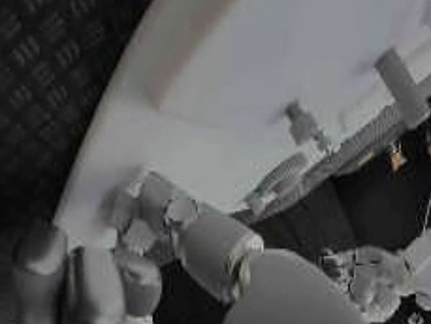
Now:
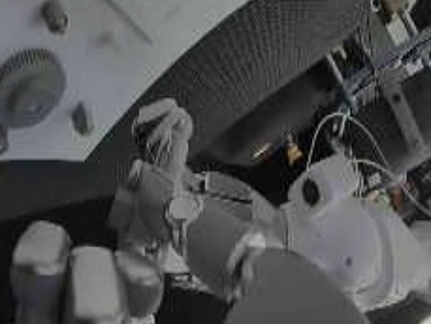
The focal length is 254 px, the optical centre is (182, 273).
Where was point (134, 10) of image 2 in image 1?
[352, 128]
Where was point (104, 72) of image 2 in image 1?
[315, 155]
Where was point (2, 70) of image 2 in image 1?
[279, 167]
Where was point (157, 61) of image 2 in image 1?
[341, 141]
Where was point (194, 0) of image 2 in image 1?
[377, 110]
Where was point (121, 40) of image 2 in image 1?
[333, 138]
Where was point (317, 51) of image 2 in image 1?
out of view
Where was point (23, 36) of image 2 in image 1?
[298, 149]
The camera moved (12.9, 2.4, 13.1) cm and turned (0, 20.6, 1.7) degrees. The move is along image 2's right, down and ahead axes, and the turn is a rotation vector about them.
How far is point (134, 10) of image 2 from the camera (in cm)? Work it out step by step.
In image 1: (352, 128)
Lens distortion: too large to triangulate
Depth by eye: about 15.0 cm
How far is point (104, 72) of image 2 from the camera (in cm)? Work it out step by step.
In image 1: (315, 155)
Lens distortion: too large to triangulate
Depth by eye: about 20.4 cm
